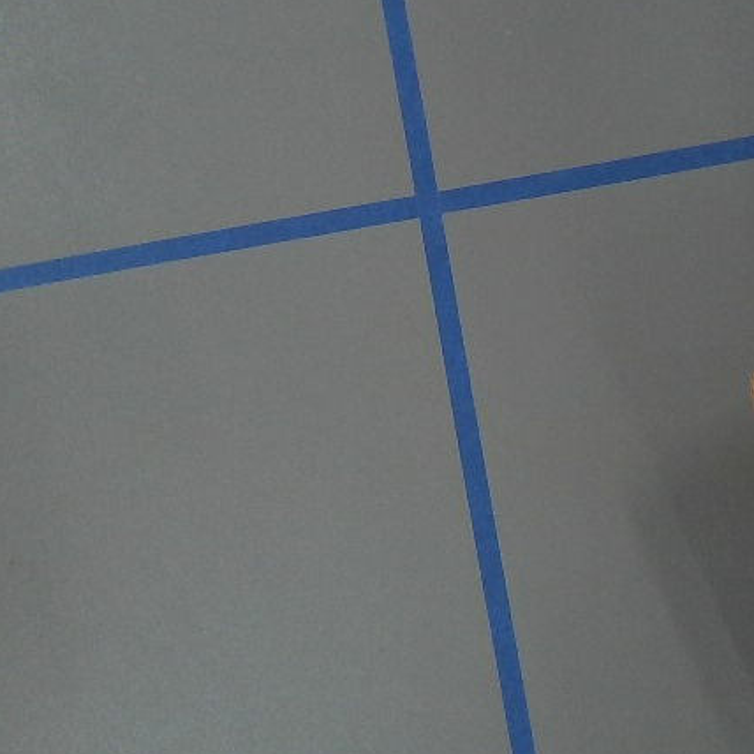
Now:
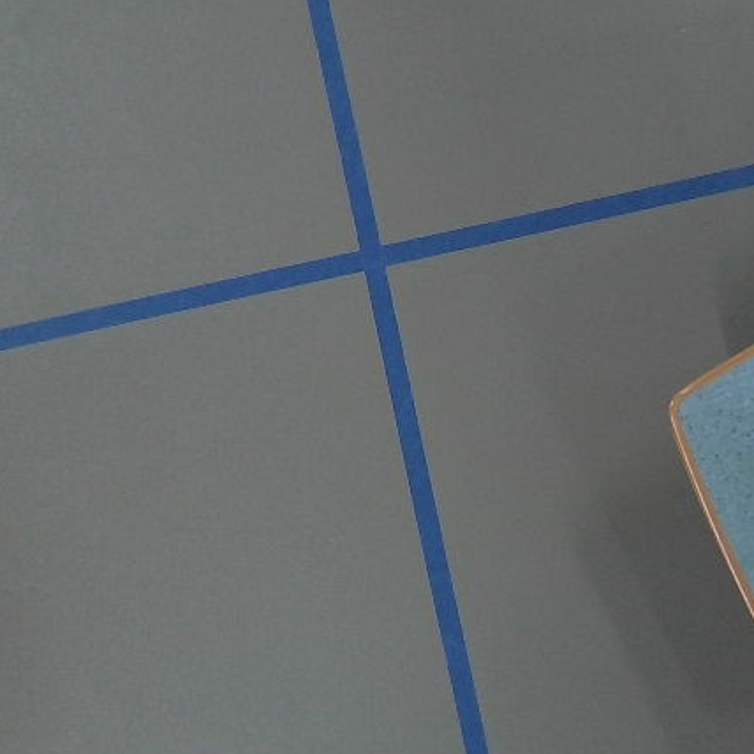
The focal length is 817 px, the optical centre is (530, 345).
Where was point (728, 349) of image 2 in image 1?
out of view
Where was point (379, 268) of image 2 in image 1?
[435, 215]
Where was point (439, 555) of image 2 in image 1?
[487, 521]
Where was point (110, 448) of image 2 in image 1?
[145, 394]
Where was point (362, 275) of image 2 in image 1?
[416, 222]
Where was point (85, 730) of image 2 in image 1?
[114, 683]
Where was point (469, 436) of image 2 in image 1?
[523, 398]
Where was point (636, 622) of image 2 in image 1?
[691, 600]
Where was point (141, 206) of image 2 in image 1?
[183, 138]
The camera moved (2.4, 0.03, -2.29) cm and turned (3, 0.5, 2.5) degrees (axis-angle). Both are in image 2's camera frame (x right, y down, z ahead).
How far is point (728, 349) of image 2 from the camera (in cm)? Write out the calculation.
In image 1: out of view, so can't triangulate
Depth by eye: about 38.7 cm
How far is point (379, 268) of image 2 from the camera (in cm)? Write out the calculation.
In image 1: (435, 215)
Lens distortion: small
Without the rotation = (435, 215) rotated by (-3, -0.5, -2.5) degrees = (424, 263)
Parallax in x = 424 - 379 = 45 px
Pixels from centre = 424 - 530 = -106 px
Depth = (focal length * move right - pixels from centre * move ahead) / parallax = (817 * 2.4 - (-106) * (-2.29)) / 45 = (1960.8 - 242.74) / 45 = 1718.06 / 45 = 38.2 cm
